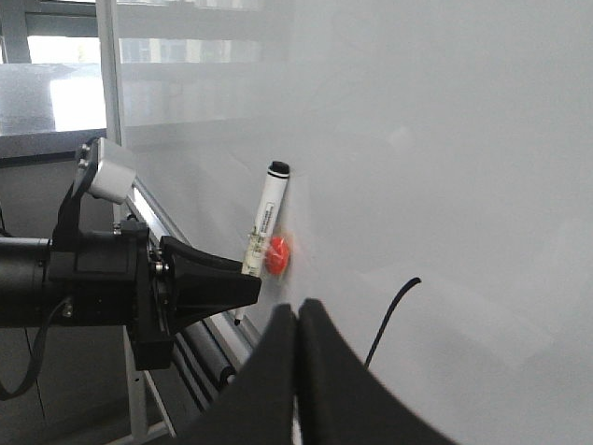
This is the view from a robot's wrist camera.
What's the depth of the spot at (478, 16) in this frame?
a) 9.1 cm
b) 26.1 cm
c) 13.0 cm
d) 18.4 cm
d
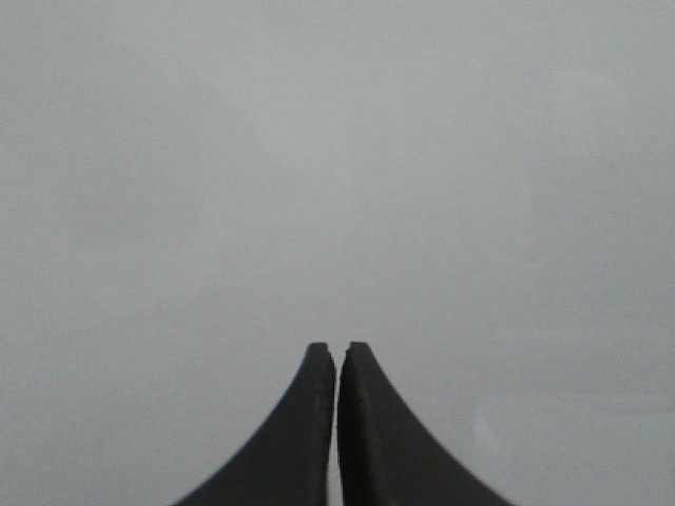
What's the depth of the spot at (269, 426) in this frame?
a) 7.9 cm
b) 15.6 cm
a
